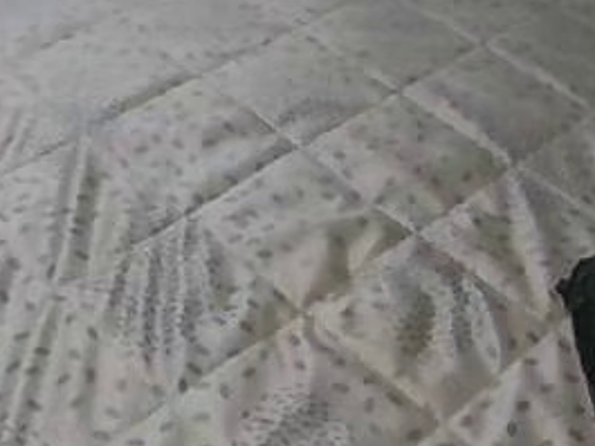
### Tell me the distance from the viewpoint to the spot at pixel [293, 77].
65.6 cm.

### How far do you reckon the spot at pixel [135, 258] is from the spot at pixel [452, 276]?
18.6 cm.

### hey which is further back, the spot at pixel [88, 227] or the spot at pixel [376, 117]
The spot at pixel [376, 117].

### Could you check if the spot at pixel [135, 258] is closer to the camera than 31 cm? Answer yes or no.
No.

